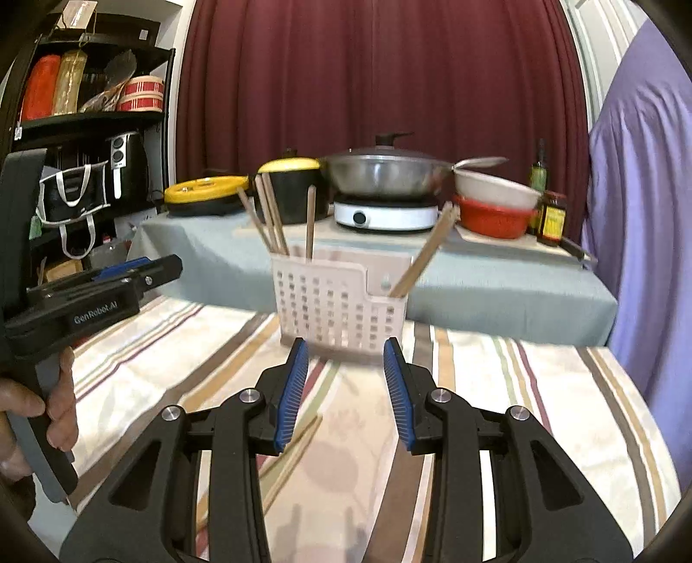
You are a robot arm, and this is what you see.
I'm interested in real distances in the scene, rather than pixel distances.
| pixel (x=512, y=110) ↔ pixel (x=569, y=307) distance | 74.2 centimetres |
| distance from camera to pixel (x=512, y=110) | 67.5 centimetres |
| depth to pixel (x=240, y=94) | 91.8 centimetres |
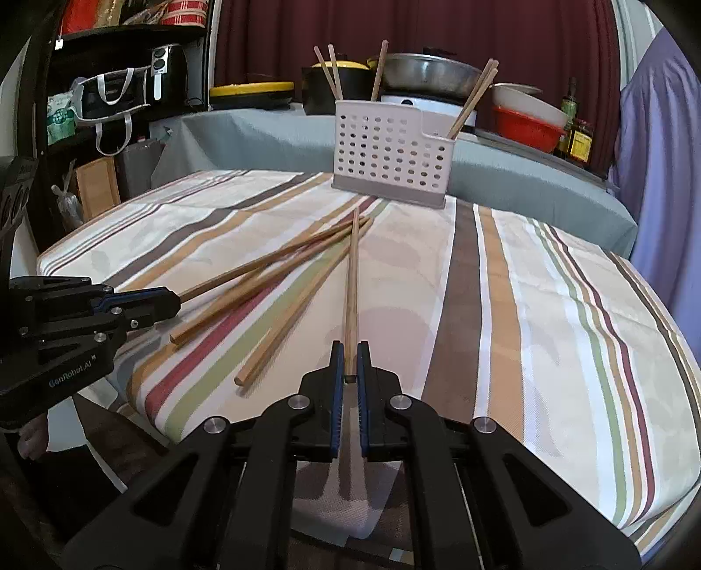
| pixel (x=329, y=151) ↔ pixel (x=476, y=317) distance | 49.4 centimetres |
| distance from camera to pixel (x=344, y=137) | 37.3 centimetres |
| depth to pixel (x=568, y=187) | 39.2 centimetres |
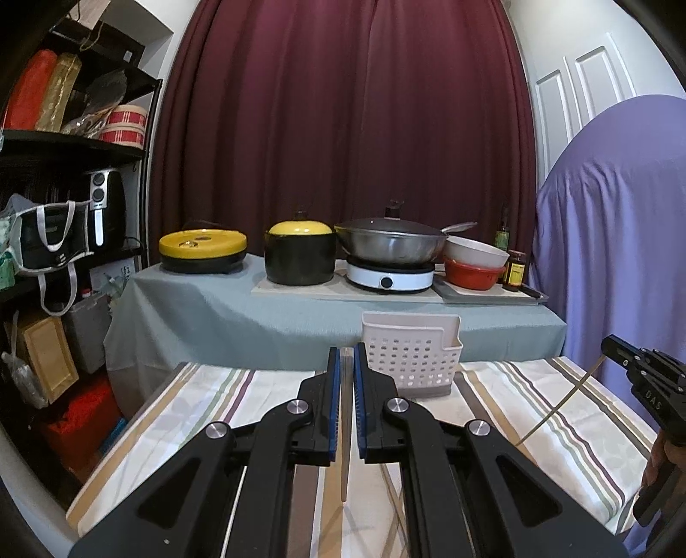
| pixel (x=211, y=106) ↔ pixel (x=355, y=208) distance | 83.7 centimetres |
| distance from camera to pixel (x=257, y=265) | 87.9 centimetres |
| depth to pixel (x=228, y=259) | 70.9 centimetres |
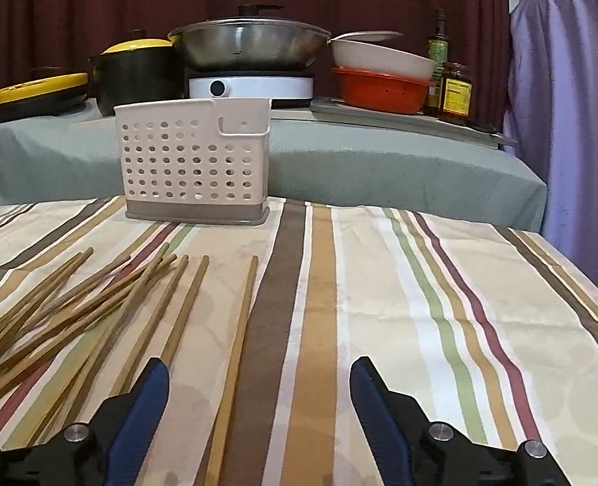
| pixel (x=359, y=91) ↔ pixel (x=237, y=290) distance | 50.5 centimetres |
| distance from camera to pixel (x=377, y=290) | 28.8 centimetres |
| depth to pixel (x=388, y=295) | 28.1 centimetres |
